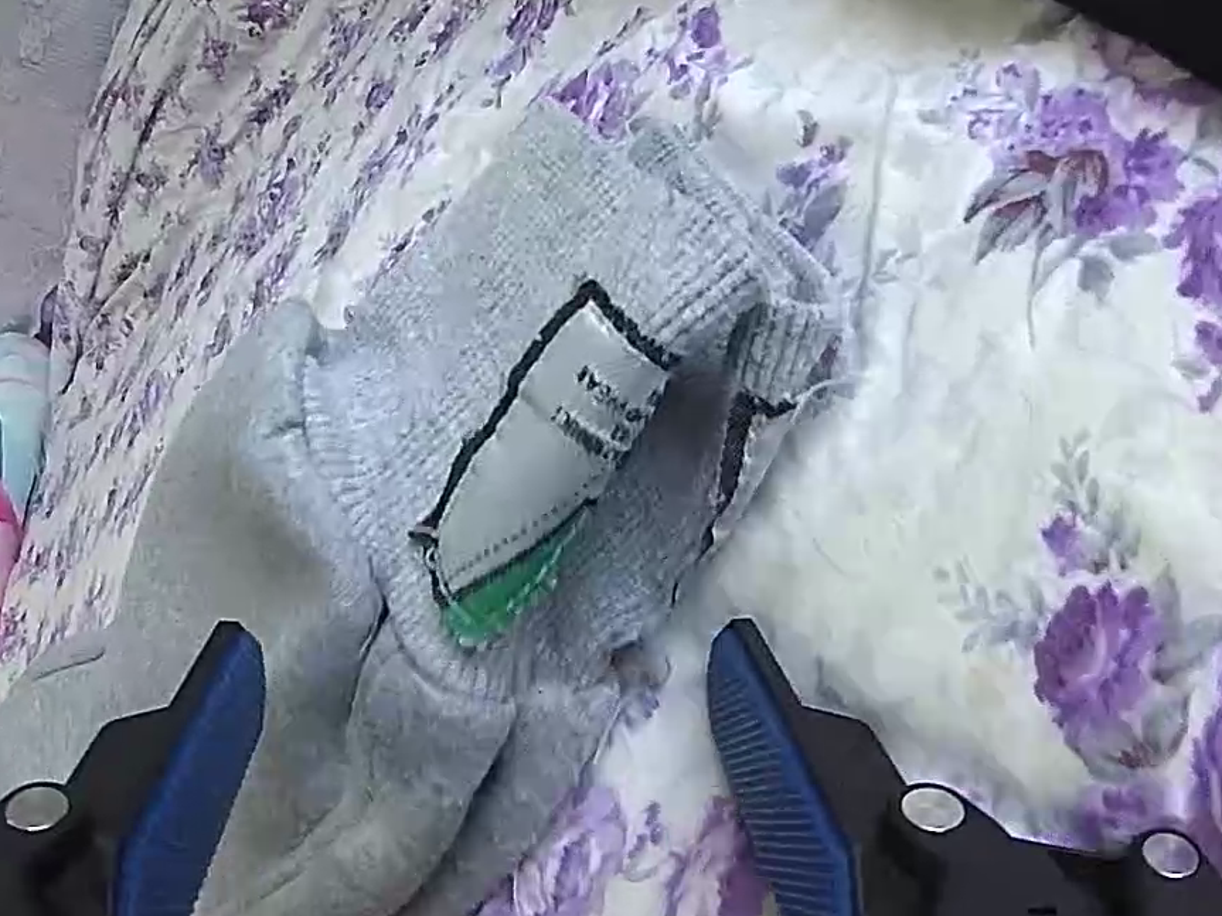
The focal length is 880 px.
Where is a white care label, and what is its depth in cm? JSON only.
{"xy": [557, 443], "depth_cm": 10.5}
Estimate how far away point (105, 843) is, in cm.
6.9
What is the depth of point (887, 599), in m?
0.090
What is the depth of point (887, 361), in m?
0.104
